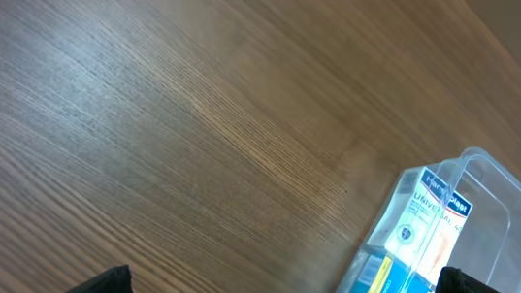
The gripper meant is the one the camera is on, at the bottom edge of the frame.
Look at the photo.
Q: how far r the fingers from the container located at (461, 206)
A: 33.2 cm
